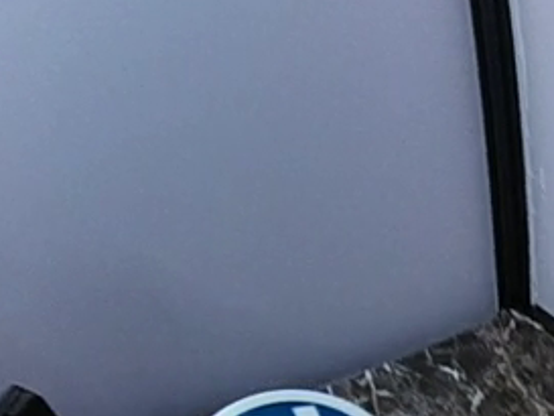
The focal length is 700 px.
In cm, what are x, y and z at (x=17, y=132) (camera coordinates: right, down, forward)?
(-22.5, -6.1, 57.1)

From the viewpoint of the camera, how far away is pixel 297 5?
23.98 inches

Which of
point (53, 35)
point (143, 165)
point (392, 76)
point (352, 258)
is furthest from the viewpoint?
point (352, 258)

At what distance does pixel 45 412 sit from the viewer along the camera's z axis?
304mm

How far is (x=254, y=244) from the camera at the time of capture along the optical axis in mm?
676

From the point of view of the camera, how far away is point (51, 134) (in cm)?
58.1

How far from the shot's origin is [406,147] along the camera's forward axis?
27.36 inches

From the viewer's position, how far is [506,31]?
2.141 ft

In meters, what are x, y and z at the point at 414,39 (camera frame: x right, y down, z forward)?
(0.135, -0.164, 0.658)

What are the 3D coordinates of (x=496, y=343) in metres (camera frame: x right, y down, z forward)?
(0.223, 0.143, 0.685)

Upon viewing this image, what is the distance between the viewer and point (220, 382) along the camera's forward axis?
71.7 cm

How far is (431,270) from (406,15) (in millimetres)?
281

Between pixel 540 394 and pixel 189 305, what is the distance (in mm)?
345

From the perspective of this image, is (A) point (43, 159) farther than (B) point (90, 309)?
No

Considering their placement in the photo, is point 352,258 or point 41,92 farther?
point 352,258

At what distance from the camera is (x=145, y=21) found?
57.3 centimetres

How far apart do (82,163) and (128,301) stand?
144mm

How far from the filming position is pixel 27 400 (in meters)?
0.304

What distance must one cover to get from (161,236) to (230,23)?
206 mm

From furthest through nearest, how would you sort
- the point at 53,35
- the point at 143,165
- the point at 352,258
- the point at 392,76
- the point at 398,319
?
the point at 398,319
the point at 352,258
the point at 392,76
the point at 143,165
the point at 53,35

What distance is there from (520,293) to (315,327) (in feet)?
0.812

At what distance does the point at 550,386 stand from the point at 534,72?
11.92 inches

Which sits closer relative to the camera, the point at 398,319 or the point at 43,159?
the point at 43,159
